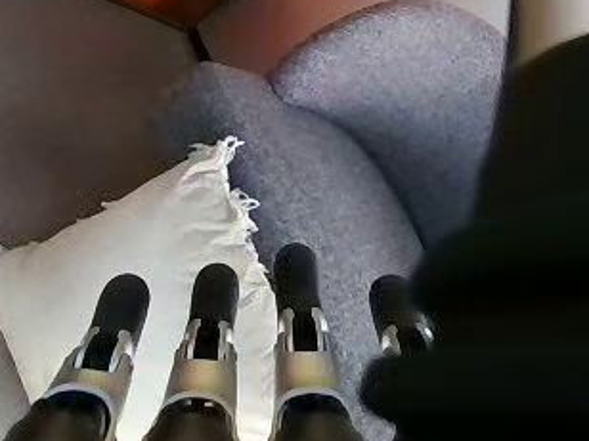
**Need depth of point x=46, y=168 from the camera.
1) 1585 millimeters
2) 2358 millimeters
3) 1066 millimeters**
3

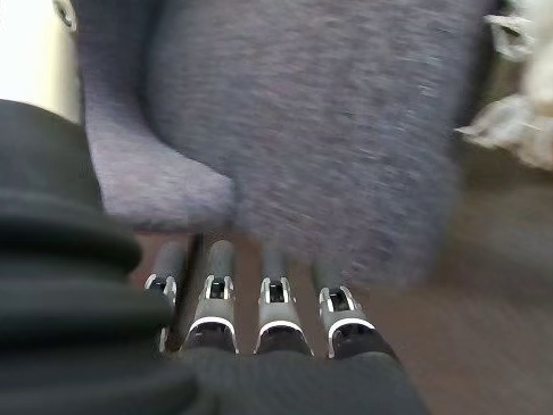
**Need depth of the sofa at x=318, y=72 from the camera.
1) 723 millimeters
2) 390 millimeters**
2

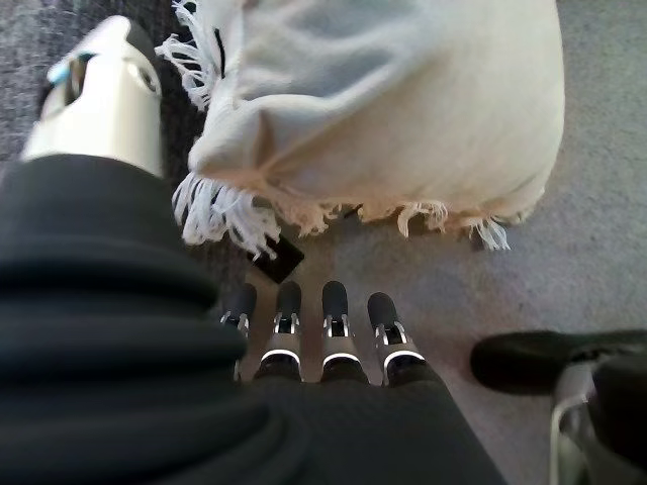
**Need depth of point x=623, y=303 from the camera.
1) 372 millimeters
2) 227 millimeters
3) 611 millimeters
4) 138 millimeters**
1

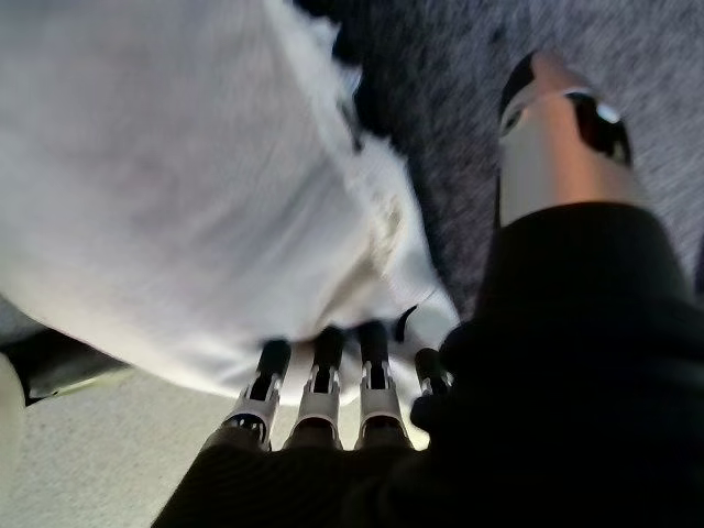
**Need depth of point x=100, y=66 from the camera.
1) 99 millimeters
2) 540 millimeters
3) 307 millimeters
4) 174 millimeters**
1

